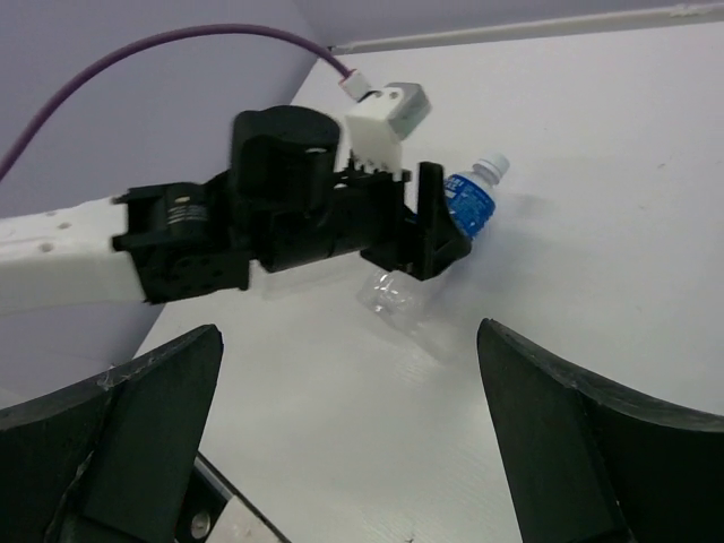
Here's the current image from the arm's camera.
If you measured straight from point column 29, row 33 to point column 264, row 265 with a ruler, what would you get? 0.548 m
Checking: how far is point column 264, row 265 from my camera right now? 0.318 m
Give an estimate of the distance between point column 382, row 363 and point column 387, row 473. 0.113 m
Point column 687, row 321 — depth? 0.368 m
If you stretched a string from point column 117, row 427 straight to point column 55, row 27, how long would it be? 0.726 m
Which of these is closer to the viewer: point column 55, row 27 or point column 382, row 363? point column 382, row 363
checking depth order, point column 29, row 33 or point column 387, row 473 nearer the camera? point column 387, row 473
